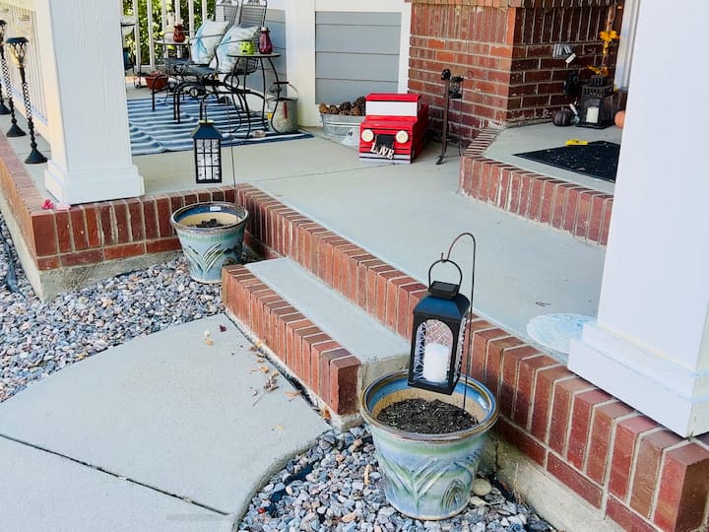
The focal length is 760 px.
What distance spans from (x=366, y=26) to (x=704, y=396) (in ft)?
13.2

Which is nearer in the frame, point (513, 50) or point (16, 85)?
point (513, 50)

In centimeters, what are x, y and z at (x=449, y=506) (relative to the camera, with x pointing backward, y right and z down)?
(-191, 24, 61)

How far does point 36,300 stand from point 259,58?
279 centimetres

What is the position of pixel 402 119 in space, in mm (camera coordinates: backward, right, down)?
(-4250, 268, -819)

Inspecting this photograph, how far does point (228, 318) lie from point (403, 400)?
1.17m

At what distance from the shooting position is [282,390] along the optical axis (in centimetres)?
251

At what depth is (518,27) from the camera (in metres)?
4.07

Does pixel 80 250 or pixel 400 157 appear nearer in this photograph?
pixel 80 250

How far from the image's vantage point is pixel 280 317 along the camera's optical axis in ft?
8.56

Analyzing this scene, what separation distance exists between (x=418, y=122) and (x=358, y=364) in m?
2.35

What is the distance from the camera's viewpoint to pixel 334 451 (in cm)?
222

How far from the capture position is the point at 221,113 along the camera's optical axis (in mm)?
5973

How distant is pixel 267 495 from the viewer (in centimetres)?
206

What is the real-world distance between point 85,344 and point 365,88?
2.98 metres

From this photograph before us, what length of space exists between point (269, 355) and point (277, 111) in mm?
2803

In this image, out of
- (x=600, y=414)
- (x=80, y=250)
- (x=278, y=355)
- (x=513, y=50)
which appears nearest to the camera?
(x=600, y=414)

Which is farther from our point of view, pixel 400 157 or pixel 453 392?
pixel 400 157

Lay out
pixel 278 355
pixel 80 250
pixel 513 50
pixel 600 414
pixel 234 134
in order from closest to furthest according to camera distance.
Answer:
1. pixel 600 414
2. pixel 278 355
3. pixel 80 250
4. pixel 513 50
5. pixel 234 134

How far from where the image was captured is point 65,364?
286 cm

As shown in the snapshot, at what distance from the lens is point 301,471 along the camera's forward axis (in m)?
2.15

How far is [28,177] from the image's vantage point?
12.7 feet

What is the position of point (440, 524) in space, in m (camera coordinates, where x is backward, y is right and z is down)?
(-1.91, 0.22, 0.65)
